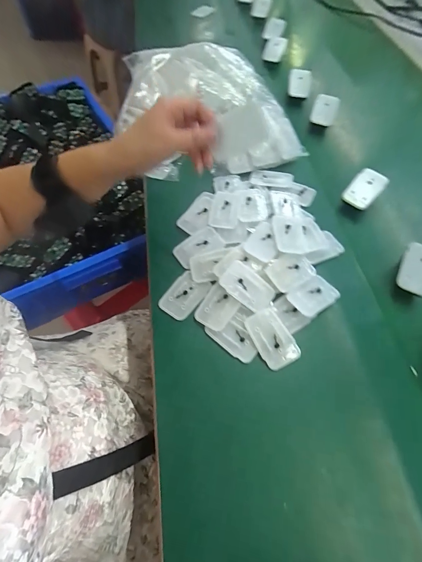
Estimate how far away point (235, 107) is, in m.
0.477
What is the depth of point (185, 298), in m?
0.403
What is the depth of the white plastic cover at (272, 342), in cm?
37.0
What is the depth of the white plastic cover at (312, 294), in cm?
39.9
